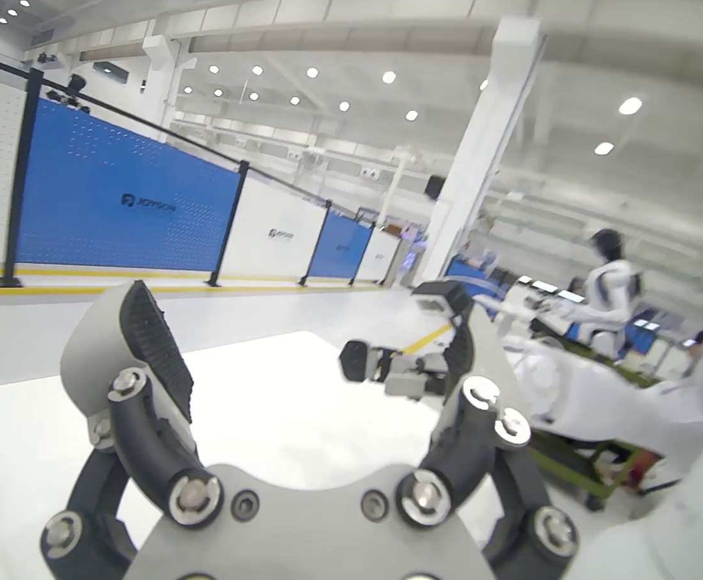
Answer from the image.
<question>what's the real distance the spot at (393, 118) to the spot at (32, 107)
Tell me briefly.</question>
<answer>Estimated: 7.49 metres.</answer>
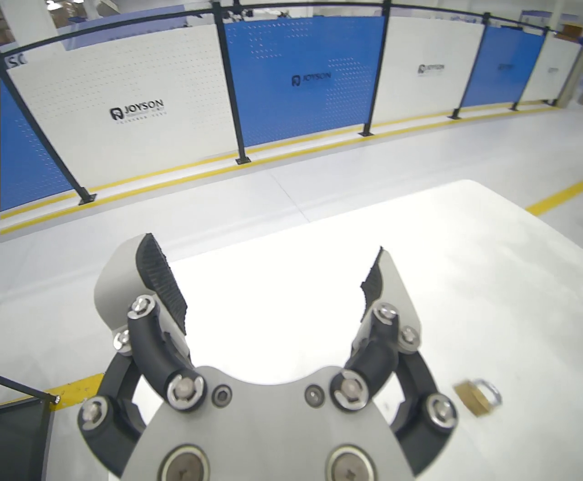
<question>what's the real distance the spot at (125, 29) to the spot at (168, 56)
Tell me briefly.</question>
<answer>Estimated: 0.29 metres.</answer>
